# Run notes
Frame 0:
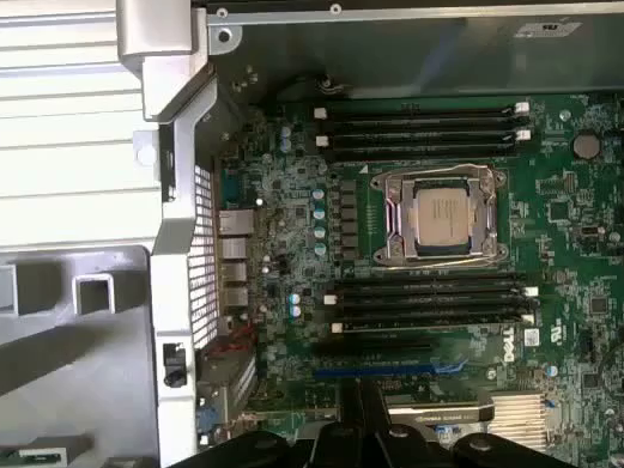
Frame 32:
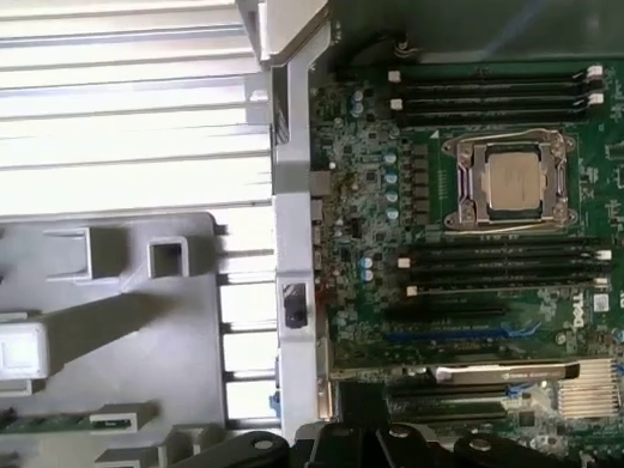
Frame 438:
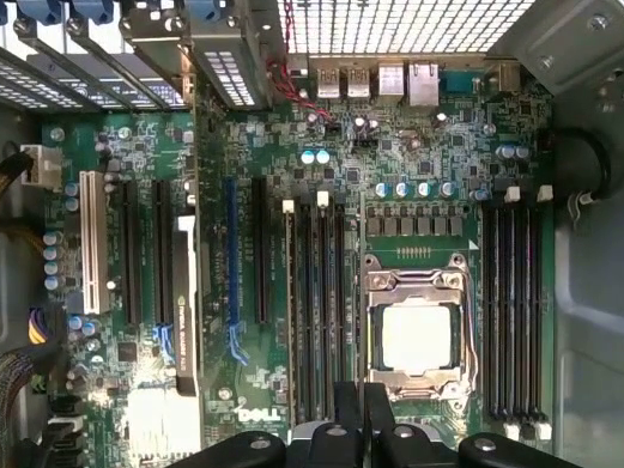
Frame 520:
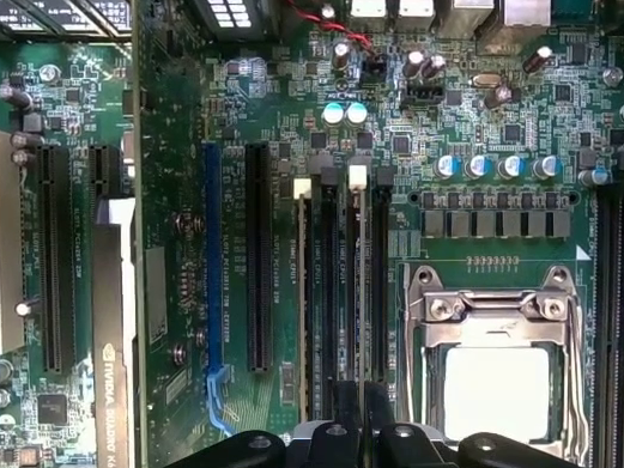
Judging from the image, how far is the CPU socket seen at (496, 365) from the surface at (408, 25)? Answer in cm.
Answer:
14 centimetres
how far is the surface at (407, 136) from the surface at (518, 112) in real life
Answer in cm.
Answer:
5 centimetres
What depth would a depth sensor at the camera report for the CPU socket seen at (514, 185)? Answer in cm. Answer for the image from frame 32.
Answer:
35 centimetres
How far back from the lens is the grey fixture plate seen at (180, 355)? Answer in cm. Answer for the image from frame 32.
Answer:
37 centimetres
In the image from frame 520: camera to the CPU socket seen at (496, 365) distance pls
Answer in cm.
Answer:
19 centimetres
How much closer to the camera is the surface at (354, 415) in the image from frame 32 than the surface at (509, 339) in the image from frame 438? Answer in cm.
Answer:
18 centimetres
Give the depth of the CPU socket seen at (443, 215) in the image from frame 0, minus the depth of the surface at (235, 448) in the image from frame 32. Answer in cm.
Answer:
25 centimetres
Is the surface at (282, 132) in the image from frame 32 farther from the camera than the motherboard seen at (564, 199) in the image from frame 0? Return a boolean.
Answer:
False
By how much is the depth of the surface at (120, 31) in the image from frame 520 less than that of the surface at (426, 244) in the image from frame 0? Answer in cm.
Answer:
16 centimetres
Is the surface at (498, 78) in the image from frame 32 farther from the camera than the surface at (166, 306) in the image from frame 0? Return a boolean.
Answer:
True
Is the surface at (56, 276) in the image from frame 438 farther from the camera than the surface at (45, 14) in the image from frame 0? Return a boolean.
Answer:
False
